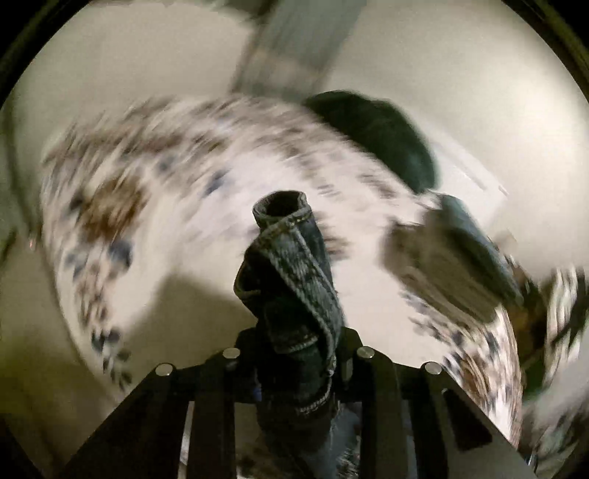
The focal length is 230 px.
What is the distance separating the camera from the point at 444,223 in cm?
35.1

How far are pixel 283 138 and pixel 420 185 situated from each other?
79.7 cm

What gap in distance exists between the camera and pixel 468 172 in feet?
4.396

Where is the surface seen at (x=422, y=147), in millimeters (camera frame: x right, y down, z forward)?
(799, -662, 1174)

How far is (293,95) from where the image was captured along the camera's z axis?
1506 mm

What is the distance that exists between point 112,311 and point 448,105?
2.147 metres

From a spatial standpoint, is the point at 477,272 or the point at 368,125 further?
the point at 368,125

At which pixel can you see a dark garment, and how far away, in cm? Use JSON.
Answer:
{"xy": [387, 136], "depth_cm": 107.7}

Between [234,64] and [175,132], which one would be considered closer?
[175,132]

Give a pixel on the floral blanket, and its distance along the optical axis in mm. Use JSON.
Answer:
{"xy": [184, 166], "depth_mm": 399}

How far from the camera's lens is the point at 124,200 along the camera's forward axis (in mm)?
289

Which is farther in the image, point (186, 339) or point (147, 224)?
point (147, 224)

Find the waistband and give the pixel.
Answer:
(291, 265)

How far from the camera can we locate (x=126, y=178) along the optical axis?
317 mm

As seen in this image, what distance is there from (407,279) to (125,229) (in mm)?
526

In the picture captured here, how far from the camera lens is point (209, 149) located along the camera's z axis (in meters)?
0.484

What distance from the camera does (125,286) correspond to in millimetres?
217

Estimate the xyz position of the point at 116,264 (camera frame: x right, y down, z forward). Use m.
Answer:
(-0.237, 0.017, 0.228)

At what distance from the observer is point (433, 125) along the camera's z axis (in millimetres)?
1355

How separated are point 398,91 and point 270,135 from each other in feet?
4.778
